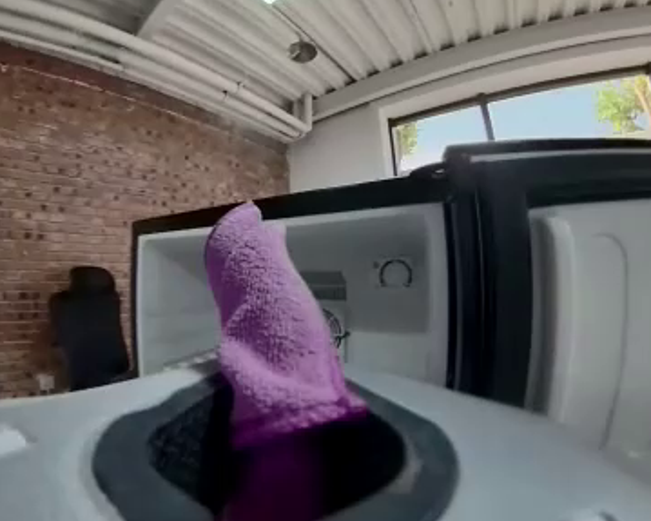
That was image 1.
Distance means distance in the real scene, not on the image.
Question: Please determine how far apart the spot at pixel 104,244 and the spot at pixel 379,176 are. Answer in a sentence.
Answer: distance from the spot at pixel 104,244 to the spot at pixel 379,176 is roughly 217cm

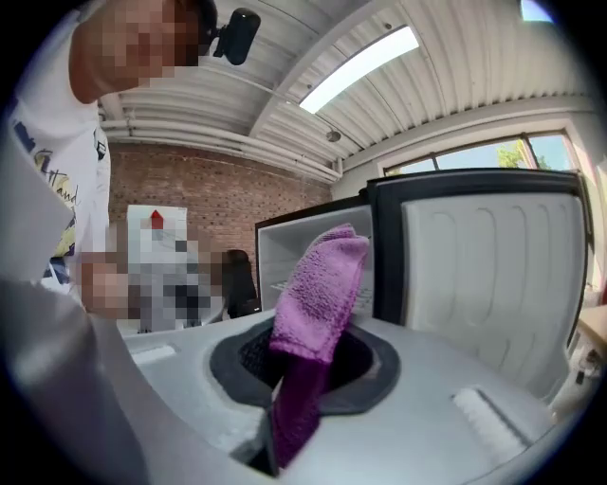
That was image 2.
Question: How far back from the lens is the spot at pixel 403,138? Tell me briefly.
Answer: The spot at pixel 403,138 is at a depth of 157cm.

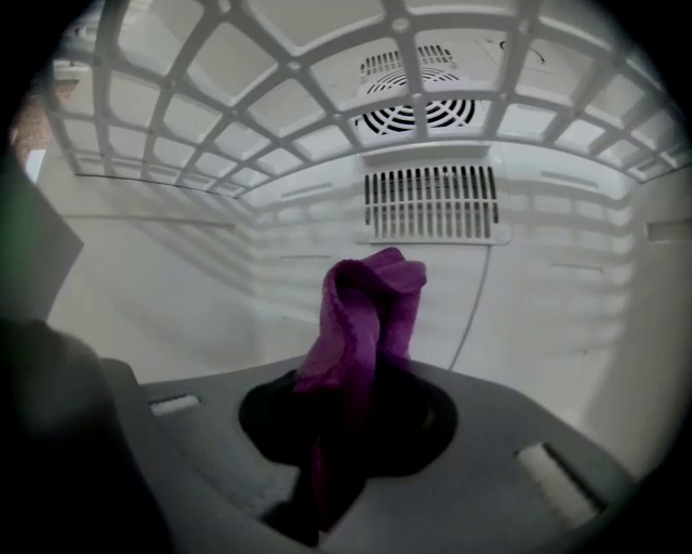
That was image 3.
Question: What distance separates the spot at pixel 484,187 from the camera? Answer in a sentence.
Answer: The camera sees the spot at pixel 484,187 at a depth of 8cm.

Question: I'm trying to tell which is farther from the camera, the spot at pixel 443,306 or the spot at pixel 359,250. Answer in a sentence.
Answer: Between the spot at pixel 443,306 and the spot at pixel 359,250, the greater distance from the camera belongs to the spot at pixel 359,250.

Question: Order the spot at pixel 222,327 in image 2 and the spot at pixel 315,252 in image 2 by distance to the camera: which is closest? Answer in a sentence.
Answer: The spot at pixel 222,327 in image 2 and the spot at pixel 315,252 in image 2 differ in depth, and the closer of them is the spot at pixel 222,327 in image 2.

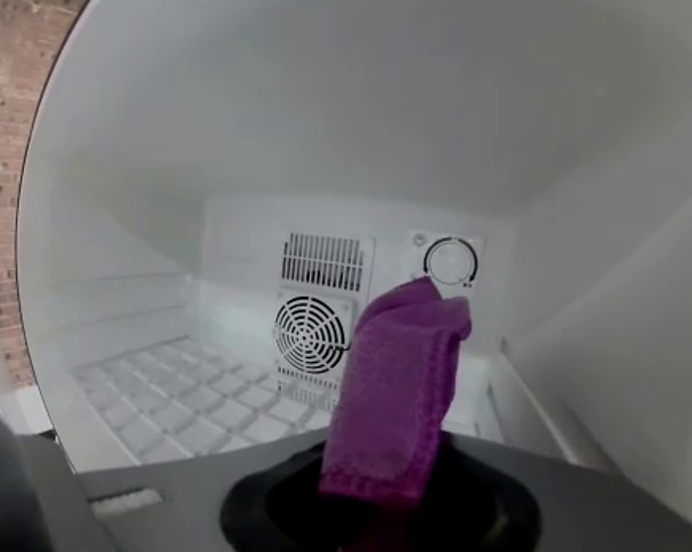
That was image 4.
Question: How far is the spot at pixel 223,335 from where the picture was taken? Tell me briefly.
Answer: The spot at pixel 223,335 sits 28cm from the camera.

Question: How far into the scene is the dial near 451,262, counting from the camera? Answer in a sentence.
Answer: Relative to the camera, the dial near 451,262 sits at a depth of 18cm.

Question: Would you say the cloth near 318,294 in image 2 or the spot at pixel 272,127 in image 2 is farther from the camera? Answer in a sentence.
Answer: Of the cloth near 318,294 in image 2 and the spot at pixel 272,127 in image 2, the one sitting further away is the spot at pixel 272,127 in image 2.

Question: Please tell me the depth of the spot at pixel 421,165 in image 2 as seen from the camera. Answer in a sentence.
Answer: From where the picture was taken, the spot at pixel 421,165 in image 2 is about 172cm away.

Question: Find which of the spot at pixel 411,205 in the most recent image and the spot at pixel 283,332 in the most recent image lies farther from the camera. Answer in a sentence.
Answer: Ranking the spot at pixel 411,205 in the most recent image and the spot at pixel 283,332 in the most recent image by depth, the farther comes out as the spot at pixel 283,332 in the most recent image.

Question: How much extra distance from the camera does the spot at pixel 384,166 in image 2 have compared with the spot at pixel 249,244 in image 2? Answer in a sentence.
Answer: The difference in camera distance, the spot at pixel 384,166 in image 2 minus the spot at pixel 249,244 in image 2, is 30cm.

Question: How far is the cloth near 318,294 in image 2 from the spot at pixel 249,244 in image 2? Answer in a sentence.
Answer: Going straight from the cloth near 318,294 in image 2 to the spot at pixel 249,244 in image 2 covers 188cm.

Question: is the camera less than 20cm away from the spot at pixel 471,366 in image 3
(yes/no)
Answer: yes

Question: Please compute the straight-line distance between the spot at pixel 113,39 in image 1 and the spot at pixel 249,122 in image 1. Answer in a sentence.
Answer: As the crow flies, the spot at pixel 113,39 in image 1 to the spot at pixel 249,122 in image 1 is 133cm.

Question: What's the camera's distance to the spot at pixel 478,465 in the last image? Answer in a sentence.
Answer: The range from the camera to the spot at pixel 478,465 in the last image is 5cm.

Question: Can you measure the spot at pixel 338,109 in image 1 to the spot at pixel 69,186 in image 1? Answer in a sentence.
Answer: Between the spot at pixel 338,109 in image 1 and the spot at pixel 69,186 in image 1, the distance is 227cm.

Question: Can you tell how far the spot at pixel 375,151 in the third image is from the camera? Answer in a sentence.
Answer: Along the camera's viewing axis, the spot at pixel 375,151 in the third image is 10cm out.

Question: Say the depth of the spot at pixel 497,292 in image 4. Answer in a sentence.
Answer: Judging by eye, the spot at pixel 497,292 in image 4 is 16cm from the camera.

